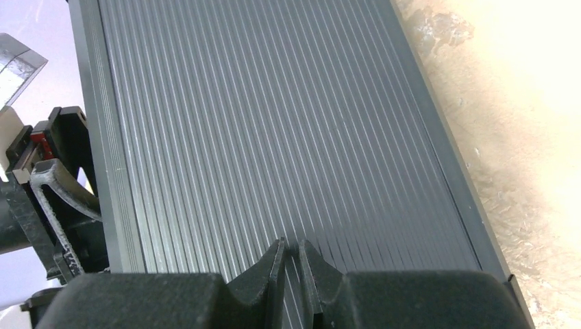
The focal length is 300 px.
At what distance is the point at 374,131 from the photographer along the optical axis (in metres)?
0.173

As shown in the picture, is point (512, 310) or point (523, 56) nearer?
point (512, 310)

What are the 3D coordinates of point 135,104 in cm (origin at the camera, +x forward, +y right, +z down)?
(16.4, -8.9, -3.5)

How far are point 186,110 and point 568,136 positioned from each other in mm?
261

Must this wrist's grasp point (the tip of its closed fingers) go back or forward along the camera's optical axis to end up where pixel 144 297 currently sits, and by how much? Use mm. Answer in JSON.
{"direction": "back", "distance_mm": 114}

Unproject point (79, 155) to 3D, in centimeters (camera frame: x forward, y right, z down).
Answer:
(24.5, -18.0, -1.0)

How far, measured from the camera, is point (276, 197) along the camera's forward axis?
0.517 ft

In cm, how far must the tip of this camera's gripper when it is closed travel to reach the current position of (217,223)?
3.9

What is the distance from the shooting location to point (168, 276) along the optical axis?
0.109ft

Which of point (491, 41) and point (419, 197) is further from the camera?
point (491, 41)

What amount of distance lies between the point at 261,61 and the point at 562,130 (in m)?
0.220

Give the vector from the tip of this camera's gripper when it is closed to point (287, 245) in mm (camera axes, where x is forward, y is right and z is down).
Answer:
(4, -2, 3)

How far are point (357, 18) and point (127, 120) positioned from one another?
0.499 feet

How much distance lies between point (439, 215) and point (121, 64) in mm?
199

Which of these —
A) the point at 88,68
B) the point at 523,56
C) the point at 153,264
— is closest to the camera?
the point at 153,264

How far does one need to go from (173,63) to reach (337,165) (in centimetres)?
11.1

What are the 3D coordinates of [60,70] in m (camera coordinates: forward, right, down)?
(0.560, -0.448, -0.187)

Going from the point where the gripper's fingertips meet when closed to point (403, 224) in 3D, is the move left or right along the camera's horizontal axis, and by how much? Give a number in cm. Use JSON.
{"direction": "right", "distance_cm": 6.1}

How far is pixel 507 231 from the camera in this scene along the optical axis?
0.231m

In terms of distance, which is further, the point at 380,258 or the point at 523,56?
the point at 523,56

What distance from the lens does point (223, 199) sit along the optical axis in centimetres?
15.5

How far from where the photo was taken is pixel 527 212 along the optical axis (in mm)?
224

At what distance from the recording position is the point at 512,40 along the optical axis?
0.231 metres

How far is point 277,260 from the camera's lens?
0.108 meters

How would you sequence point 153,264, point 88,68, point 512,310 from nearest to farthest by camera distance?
point 512,310 → point 153,264 → point 88,68

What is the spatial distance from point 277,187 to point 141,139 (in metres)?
0.078

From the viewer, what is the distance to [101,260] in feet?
0.649
